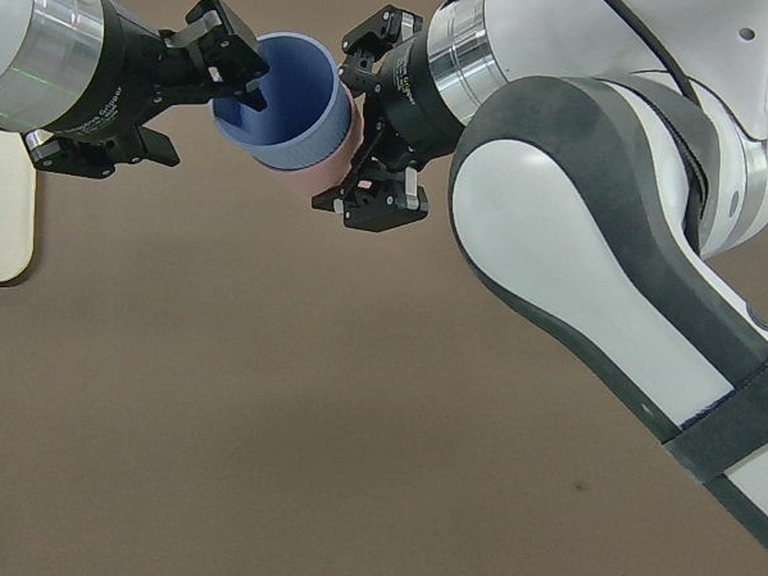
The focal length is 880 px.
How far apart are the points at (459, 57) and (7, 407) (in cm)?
61.3
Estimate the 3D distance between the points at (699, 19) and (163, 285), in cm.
61.5
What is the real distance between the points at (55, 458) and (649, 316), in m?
0.689
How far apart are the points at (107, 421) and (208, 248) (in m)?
0.191
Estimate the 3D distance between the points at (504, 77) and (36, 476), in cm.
63.3
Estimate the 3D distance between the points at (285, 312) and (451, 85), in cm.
43.3
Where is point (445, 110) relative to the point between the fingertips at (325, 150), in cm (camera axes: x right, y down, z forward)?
8.3, -0.4, -14.3
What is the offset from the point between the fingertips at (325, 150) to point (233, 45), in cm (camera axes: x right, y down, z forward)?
-3.2, -3.6, -16.2
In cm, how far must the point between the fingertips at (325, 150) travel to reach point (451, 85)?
18.8
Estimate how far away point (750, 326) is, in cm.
32.4
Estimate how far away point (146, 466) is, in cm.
84.1
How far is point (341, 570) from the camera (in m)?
0.826
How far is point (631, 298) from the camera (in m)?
0.331
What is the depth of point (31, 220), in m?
0.850
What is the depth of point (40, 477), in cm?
83.3
